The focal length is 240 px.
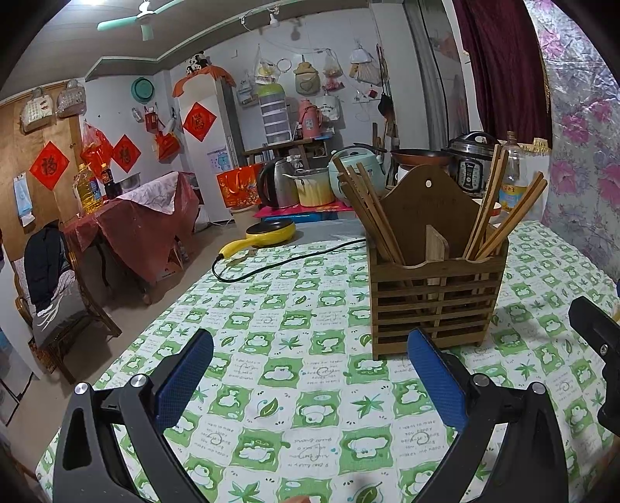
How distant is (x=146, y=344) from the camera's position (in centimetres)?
30.7

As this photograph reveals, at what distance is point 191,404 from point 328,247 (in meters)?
0.444

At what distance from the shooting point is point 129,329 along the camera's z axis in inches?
46.49

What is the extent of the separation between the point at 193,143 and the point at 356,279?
249.5 centimetres

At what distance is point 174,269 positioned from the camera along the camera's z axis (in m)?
1.696

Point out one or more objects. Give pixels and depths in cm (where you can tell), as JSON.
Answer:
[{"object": "yellow pan", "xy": [267, 234], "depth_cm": 65.0}, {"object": "black power cord", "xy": [276, 264]}, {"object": "green-and-white checked tablecloth", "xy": [294, 371], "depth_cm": 24.8}, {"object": "slatted wooden utensil holder", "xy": [434, 298], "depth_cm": 21.0}]

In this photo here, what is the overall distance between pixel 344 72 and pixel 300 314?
7.912 ft

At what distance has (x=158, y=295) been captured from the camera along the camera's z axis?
1474mm

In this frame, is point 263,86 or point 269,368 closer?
point 269,368

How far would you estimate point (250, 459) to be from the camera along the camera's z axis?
15.1 cm

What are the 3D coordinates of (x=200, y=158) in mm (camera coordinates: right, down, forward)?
(-1180, -1120, 2166)

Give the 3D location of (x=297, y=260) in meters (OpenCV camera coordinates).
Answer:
(-0.029, -0.007, 0.525)

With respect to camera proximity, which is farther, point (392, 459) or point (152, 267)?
point (152, 267)

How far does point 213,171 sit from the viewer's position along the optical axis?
2.233 m

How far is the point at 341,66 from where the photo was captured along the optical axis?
171.4 centimetres

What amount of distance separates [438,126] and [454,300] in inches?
88.50

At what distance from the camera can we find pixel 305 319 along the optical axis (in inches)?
13.00

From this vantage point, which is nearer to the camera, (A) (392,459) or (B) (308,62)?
(A) (392,459)
